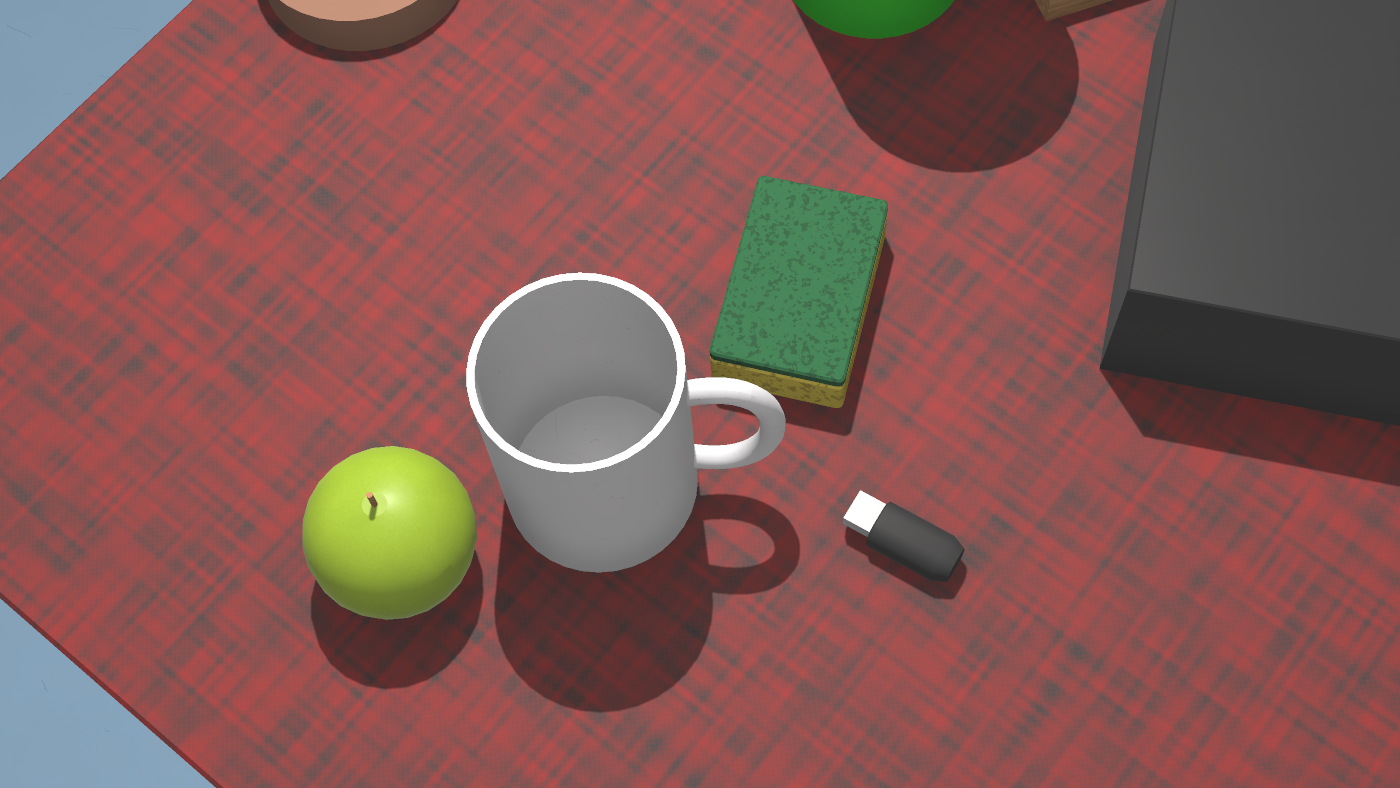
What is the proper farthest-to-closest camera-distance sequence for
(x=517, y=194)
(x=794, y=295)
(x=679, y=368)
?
(x=517, y=194) > (x=794, y=295) > (x=679, y=368)

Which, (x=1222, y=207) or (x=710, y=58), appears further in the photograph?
(x=710, y=58)

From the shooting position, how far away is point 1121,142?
2.831 feet

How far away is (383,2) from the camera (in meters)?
0.881

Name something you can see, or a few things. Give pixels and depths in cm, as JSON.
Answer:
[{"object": "plug", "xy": [905, 537], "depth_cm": 77.2}, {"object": "mug", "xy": [594, 403], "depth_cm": 81.6}]

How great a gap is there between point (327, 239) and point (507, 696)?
0.750ft

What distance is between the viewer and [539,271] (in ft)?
2.782

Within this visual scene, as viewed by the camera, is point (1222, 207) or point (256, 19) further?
point (256, 19)

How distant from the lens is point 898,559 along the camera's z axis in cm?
77.6

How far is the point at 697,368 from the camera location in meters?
0.825

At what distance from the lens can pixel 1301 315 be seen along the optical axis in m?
0.743

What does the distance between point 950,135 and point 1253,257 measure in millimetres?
167

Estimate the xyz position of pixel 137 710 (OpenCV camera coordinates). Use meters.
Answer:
(-0.227, 0.128, 0.773)

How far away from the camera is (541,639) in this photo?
0.779 metres

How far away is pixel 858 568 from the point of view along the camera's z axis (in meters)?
0.786

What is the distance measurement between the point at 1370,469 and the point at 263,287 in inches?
18.92

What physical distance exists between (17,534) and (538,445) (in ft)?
0.728

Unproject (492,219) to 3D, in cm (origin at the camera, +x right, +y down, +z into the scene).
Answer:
(-9.3, -7.8, 86.0)
